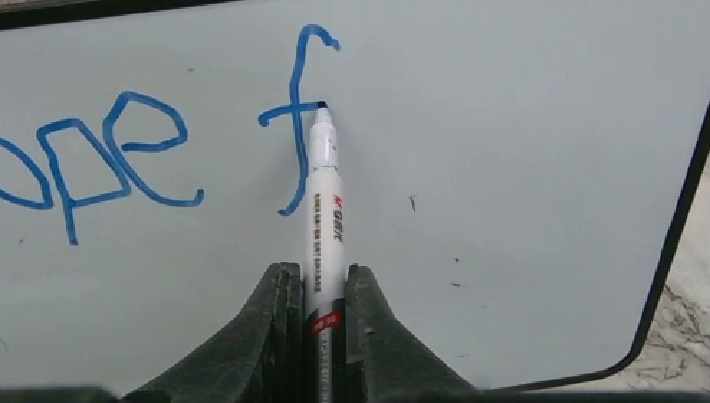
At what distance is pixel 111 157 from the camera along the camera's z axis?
0.636 ft

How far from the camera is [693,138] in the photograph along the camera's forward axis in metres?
0.217

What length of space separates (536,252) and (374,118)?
0.091m

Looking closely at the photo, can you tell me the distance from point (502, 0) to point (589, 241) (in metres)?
0.109

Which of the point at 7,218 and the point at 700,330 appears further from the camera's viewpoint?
the point at 700,330

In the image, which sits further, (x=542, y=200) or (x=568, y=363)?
(x=568, y=363)

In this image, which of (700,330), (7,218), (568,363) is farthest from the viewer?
(700,330)

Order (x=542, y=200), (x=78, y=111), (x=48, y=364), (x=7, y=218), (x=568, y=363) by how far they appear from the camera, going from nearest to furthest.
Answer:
(x=78, y=111), (x=7, y=218), (x=542, y=200), (x=48, y=364), (x=568, y=363)

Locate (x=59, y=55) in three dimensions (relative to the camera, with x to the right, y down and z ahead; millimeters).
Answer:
(-82, -41, 172)

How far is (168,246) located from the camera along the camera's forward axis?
0.720 feet

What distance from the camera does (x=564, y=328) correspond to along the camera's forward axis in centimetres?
27.5

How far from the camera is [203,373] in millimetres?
80

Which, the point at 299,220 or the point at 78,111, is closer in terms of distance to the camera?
the point at 78,111

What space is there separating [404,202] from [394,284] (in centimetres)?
4.1

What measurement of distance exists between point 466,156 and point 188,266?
106 millimetres

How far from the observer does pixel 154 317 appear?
239mm

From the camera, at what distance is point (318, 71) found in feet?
0.605

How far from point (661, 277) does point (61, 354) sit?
0.247 metres

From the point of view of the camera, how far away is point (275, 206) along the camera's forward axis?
0.214 meters

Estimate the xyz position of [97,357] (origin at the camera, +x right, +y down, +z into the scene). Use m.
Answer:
(-0.104, 0.063, 0.250)

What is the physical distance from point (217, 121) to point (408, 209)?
0.074 meters

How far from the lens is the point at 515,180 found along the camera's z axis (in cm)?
21.9

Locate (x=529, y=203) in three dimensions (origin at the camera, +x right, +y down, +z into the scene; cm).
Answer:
(6.3, 0.1, 22.7)
